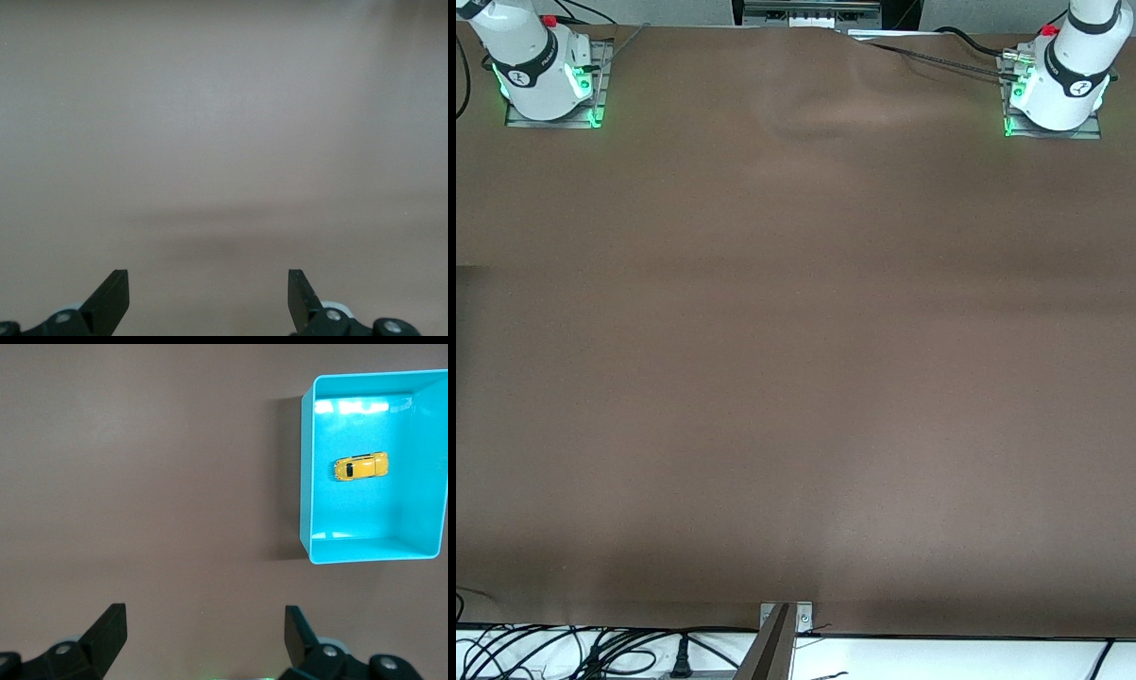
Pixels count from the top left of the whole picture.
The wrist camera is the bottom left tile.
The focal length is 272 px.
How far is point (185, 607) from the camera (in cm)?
62.1
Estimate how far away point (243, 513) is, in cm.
57.4
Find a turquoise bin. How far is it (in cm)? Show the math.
Location: (306, 484)
Endpoints: (373, 373), (373, 560)
Span in the image = 560 - 373 = 187 px
Real span ≈ 31.7 cm
Depth = focal length · real span / span in the image = 272 · 31.7 / 187 = 46.1 cm
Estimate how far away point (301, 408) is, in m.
0.530
